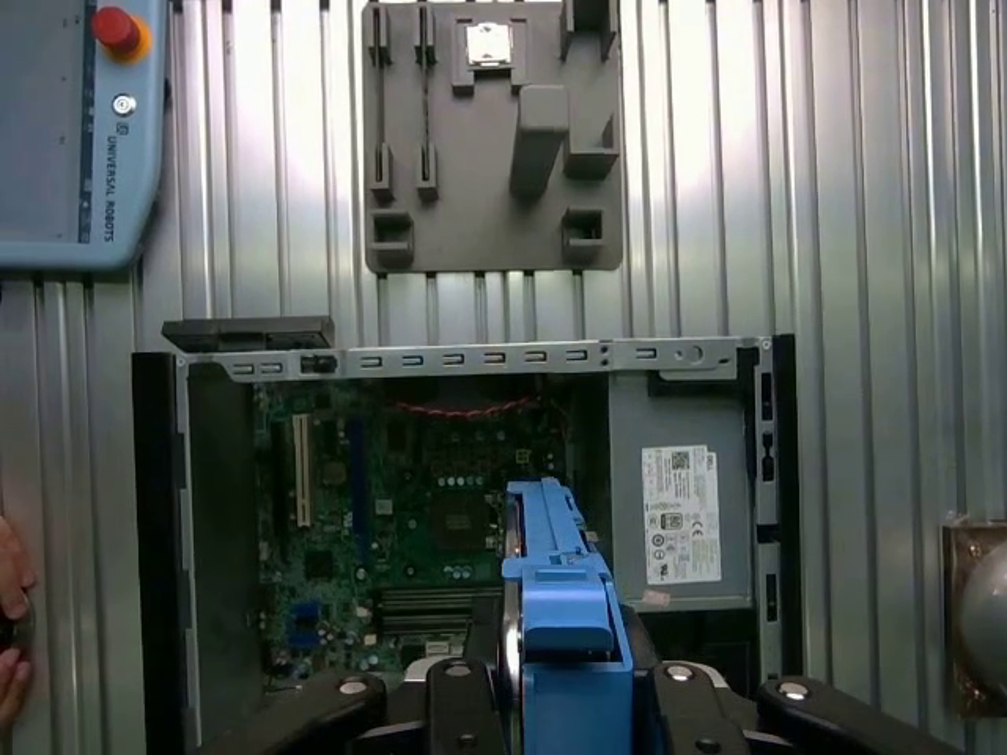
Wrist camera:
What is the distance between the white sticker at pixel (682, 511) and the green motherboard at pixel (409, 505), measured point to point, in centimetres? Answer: Roughly 22.4 cm in a straight line.
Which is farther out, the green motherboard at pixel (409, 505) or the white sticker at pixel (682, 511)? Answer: It's the green motherboard.
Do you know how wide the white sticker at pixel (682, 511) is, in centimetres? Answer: About 4.3 cm across.
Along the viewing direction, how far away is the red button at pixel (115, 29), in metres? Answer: The depth is 0.448 m.
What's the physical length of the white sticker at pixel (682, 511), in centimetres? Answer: Roughly 7.7 cm.
